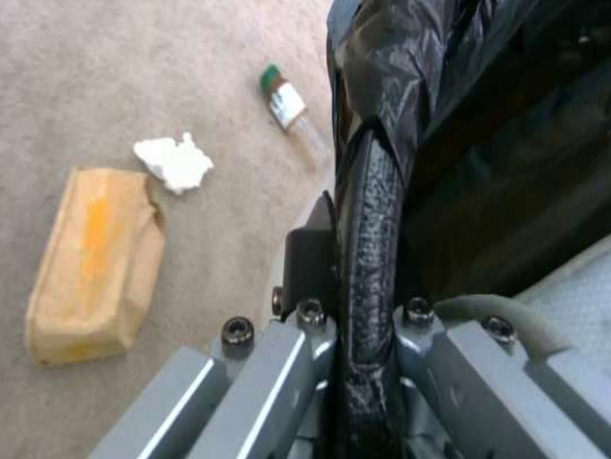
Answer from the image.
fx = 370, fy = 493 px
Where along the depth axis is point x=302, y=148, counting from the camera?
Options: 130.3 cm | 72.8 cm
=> 72.8 cm
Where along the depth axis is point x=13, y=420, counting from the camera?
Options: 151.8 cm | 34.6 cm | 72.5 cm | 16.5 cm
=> 34.6 cm
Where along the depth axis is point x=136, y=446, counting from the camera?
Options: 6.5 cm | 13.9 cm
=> 6.5 cm
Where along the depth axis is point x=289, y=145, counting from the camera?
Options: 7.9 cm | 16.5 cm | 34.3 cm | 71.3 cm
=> 71.3 cm
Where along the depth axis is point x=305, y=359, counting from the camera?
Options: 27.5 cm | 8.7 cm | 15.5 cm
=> 8.7 cm
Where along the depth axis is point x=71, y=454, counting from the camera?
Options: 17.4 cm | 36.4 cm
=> 36.4 cm
